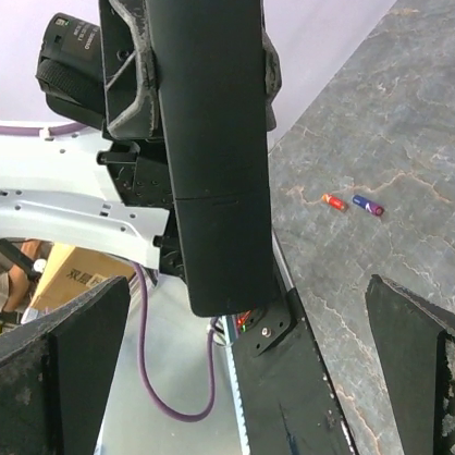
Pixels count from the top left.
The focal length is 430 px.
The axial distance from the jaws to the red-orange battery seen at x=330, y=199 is 10.6 inches.
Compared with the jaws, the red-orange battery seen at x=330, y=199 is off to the right.
